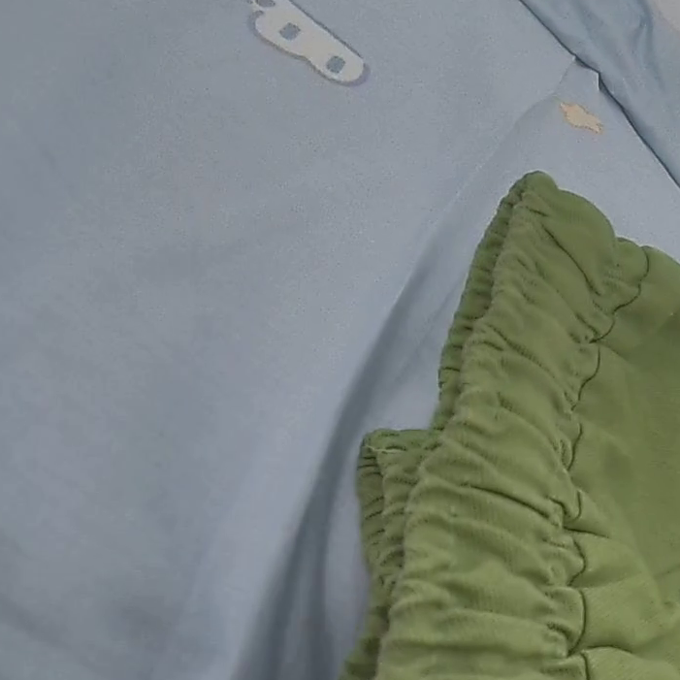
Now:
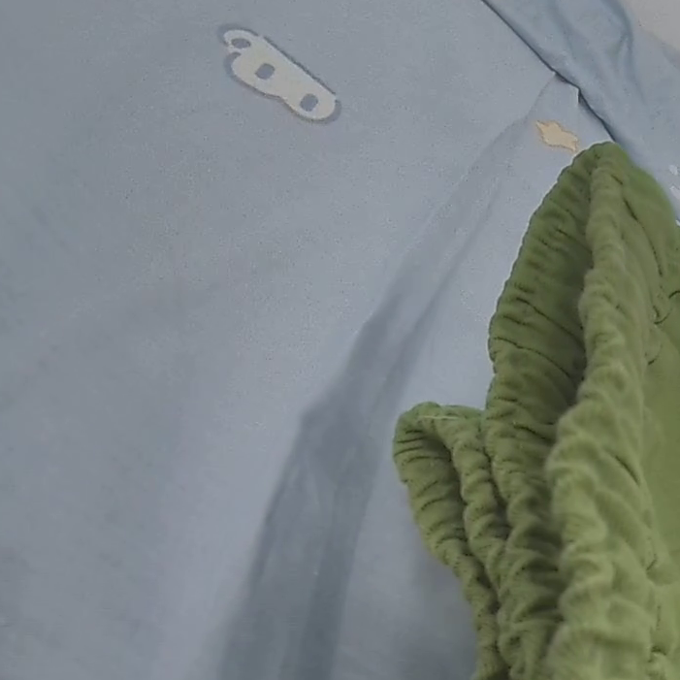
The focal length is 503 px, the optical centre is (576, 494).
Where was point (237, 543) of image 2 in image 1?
[261, 528]
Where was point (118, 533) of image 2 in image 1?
[124, 514]
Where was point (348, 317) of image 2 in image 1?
[381, 285]
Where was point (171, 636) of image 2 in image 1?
[185, 635]
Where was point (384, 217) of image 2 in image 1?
[415, 185]
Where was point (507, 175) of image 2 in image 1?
[535, 152]
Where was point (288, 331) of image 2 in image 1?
[317, 296]
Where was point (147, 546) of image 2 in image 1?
[158, 530]
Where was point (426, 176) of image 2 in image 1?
[456, 146]
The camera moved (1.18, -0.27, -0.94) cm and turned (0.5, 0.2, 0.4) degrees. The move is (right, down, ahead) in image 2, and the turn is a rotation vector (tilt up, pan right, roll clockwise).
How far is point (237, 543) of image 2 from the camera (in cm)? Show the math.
Same point in image 1: (261, 528)
Lens distortion: too large to triangulate
Estimated depth ≈ 8.3 cm
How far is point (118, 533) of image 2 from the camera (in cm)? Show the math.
Same point in image 1: (124, 514)
Lens distortion: too large to triangulate
Estimated depth ≈ 6.8 cm
